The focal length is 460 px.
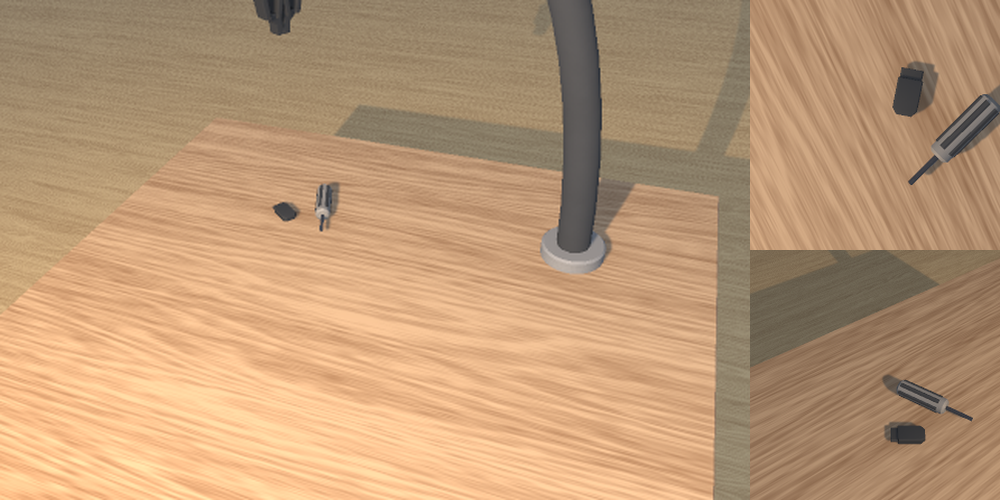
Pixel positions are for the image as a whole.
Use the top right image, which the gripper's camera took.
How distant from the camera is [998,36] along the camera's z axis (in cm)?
43.8

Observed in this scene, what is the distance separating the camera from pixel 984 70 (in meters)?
0.44

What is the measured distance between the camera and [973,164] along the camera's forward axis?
45.3 centimetres

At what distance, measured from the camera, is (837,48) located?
1.488 ft
